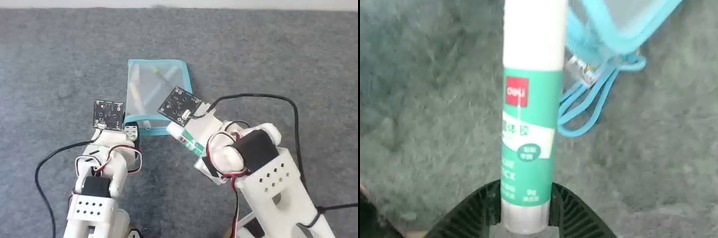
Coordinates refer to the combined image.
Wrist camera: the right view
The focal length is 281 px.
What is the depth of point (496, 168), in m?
0.25
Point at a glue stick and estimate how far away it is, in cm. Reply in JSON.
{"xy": [528, 108], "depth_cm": 10.2}
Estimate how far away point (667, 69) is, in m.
0.25
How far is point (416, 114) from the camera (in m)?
0.23
